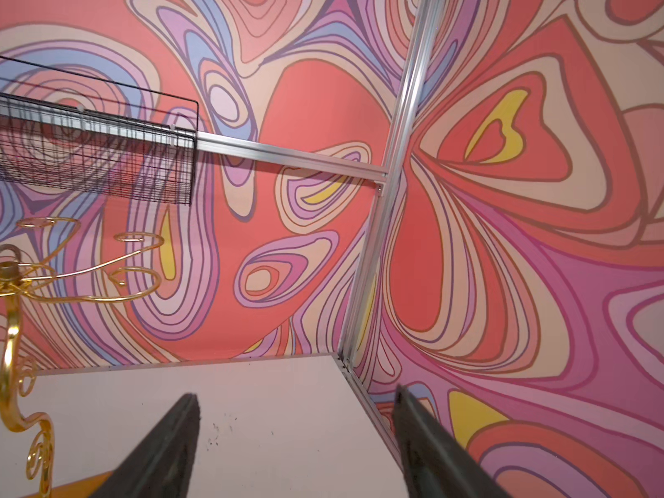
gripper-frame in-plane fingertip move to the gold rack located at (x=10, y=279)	23.0 cm left, 3.3 cm down
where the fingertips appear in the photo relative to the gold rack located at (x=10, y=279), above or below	below
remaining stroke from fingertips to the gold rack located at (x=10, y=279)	12.6 cm
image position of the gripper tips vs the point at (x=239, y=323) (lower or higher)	lower
